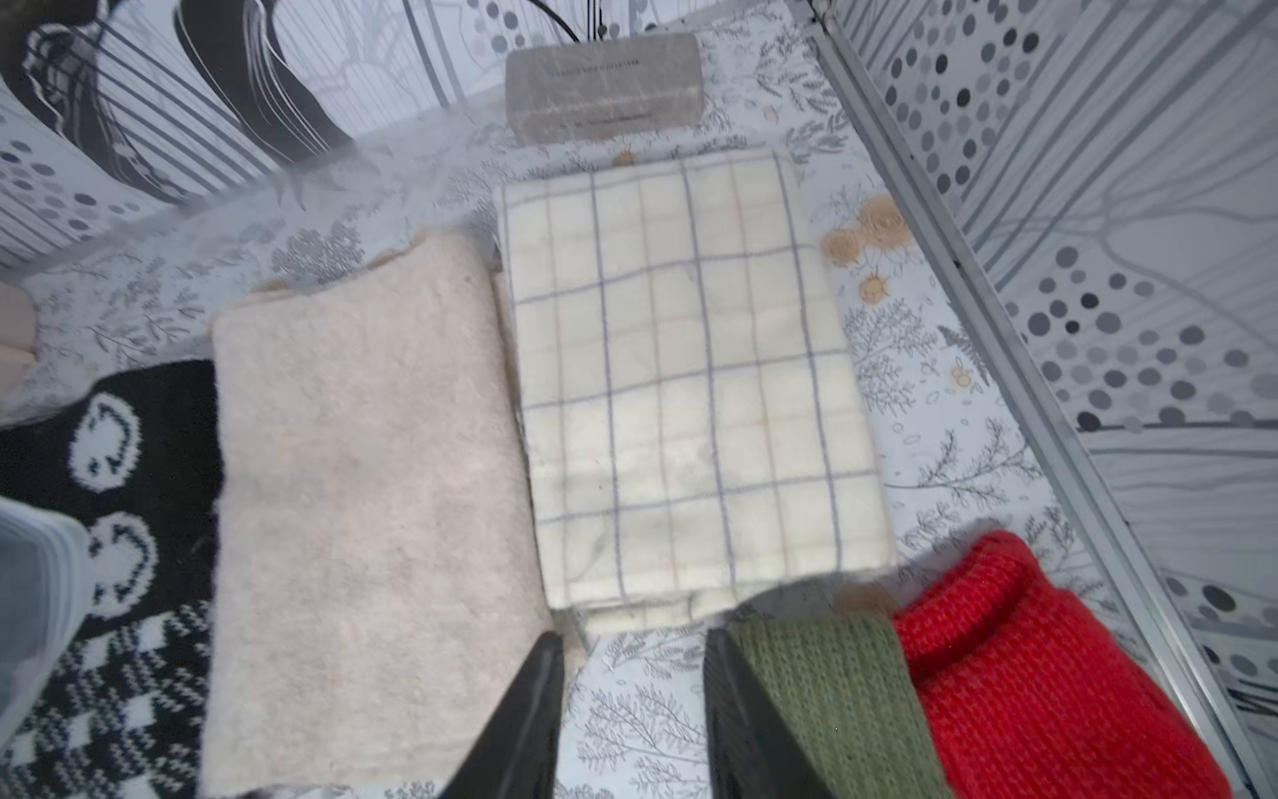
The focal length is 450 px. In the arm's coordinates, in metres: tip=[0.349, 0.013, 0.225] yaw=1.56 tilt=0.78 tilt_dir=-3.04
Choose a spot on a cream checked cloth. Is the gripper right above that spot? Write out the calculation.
Cream checked cloth: at (703, 464)
Where the gripper would land: (667, 593)
Error right in the picture ≈ 0.022 m
Error up in the picture ≈ 0.067 m
Picture right, in the arm's axes = (cos(yaw), sin(yaw)) = (cos(1.56), sin(1.56)) = (0.011, 1.000)
Picture up, in the arm's axes = (-sin(yaw), cos(yaw)) = (-1.000, 0.011)
Move = error right × picture right + error up × picture up = 0.022 × (0.011, 1.000) + 0.067 × (-1.000, 0.011) = (-0.067, 0.023) m
Target = tip + move = (0.349, 0.013) + (-0.067, 0.023) = (0.282, 0.036) m
Distance to move = √((-0.067)² + 0.023²) = 0.071 m
Lined up (within 0.02 m)? 0.071 ≥ 0.02, so no
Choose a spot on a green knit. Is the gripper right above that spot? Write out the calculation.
Green knit: at (832, 672)
Where the gripper would land: (667, 593)
Error right in the picture ≈ 0.083 m
Error up in the picture ≈ -0.033 m
Picture right, in the arm's axes = (cos(yaw), sin(yaw)) = (cos(1.56), sin(1.56)) = (0.011, 1.000)
Picture up, in the arm's axes = (-sin(yaw), cos(yaw)) = (-1.000, 0.011)
Move = error right × picture right + error up × picture up = 0.083 × (0.011, 1.000) + (-0.033) × (-1.000, 0.011) = (0.034, 0.083) m
Target = tip + move = (0.349, 0.013) + (0.034, 0.083) = (0.383, 0.096) m
Distance to move = √(0.034² + 0.083²) = 0.090 m
Lined up (within 0.02 m)? 0.090 ≥ 0.02, so no
